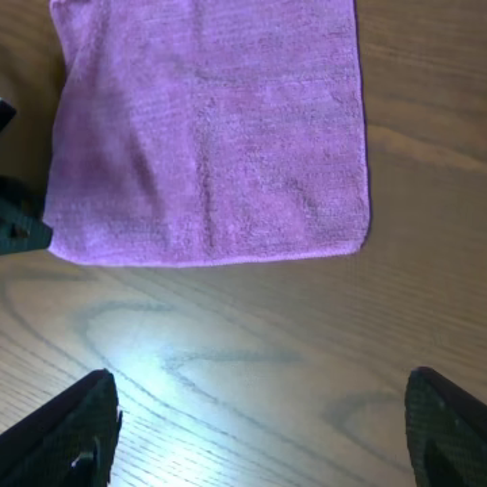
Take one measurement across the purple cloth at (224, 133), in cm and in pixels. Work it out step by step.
Real size ≈ 28.7 cm
Endpoints: (54, 133), (363, 133)
Apparent size = 363 − 54 = 309 px
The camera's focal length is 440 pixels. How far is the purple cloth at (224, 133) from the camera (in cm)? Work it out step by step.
Depth = focal length × real size / apparent size = 440 × 28.7 / 309 = 40.9 cm
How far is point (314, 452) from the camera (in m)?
0.34
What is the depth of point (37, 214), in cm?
39.8
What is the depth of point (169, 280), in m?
0.38
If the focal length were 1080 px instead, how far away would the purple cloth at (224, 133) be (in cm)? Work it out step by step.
Depth = focal length × real size / apparent size = 1080 × 28.7 / 309 = 100.3 cm
